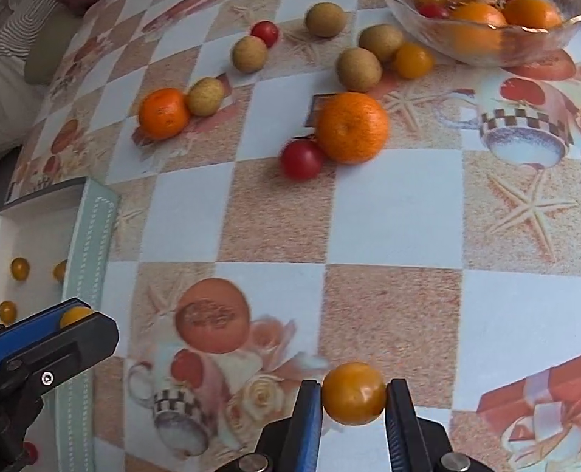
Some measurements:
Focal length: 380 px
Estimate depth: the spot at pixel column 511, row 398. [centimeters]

13.0 centimeters.

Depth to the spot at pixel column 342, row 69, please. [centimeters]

19.7 centimeters.

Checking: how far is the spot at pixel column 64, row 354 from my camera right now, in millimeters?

119 millimeters.

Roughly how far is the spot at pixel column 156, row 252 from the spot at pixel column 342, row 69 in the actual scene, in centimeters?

15.8 centimeters.

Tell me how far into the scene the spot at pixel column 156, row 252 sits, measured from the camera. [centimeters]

23.4 centimeters.

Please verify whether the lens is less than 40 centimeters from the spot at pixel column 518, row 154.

Yes.

